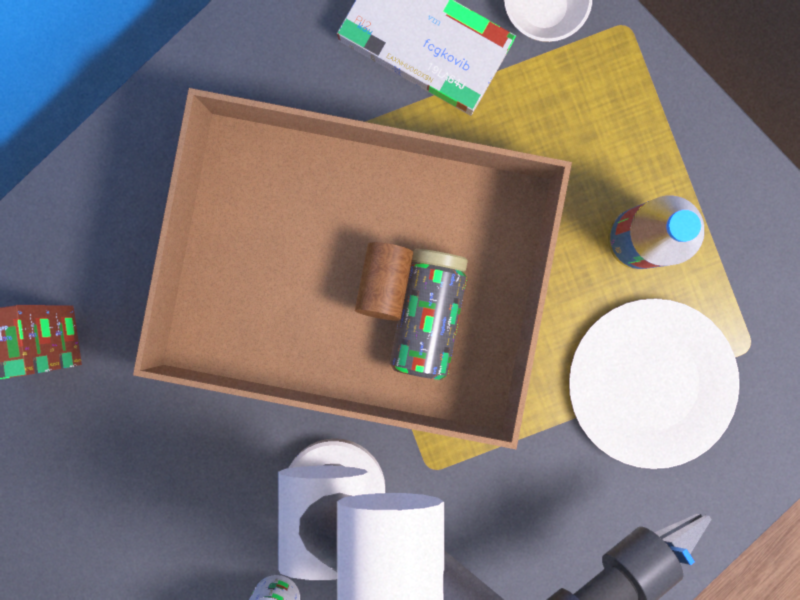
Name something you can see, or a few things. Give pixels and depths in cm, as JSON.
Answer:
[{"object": "cylinder", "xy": [384, 281], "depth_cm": 120.7}, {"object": "bottle", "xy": [656, 233], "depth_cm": 111.3}]

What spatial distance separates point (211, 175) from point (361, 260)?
0.195 m

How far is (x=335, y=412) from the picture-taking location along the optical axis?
1.168 meters

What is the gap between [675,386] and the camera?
128.4 centimetres

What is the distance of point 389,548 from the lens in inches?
34.97

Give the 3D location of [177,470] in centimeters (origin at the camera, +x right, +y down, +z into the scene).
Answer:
(-25.2, 19.3, 128.9)

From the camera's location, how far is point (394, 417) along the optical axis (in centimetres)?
119.4

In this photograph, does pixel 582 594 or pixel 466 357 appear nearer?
pixel 582 594

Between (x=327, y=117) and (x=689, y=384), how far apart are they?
1.651ft

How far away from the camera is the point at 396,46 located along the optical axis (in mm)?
1252

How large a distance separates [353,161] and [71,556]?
1.800ft

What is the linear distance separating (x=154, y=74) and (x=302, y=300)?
0.306 metres

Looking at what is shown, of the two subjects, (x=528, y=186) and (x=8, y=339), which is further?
(x=528, y=186)

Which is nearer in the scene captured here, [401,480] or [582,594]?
[582,594]

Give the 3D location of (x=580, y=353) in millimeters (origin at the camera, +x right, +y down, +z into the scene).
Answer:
(201, 60, 1270)

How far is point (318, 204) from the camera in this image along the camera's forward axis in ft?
4.218

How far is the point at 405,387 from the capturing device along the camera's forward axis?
1.285 metres

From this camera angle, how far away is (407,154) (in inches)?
50.63
